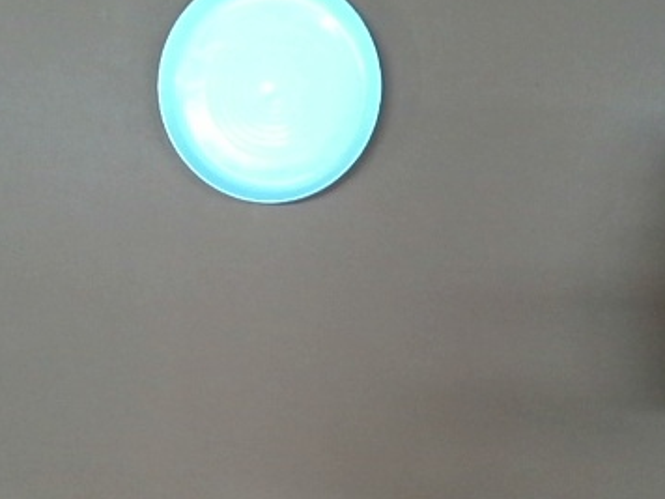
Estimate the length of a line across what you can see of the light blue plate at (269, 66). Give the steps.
Real size ≈ 18.6 cm
Opposite edges: (157, 86), (382, 86)
Size in the image = 382 - 157 = 225 px
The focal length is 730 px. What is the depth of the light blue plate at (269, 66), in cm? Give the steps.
Distance = focal length × real size / size in the image = 730 × 18.6 / 225 = 60.3 cm
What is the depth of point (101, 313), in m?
0.655
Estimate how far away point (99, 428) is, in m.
0.675
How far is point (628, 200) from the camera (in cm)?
60.9
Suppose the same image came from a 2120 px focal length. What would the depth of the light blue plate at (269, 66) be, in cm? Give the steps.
Distance = focal length × real size / size in the image = 2120 × 18.6 / 225 = 175.3 cm
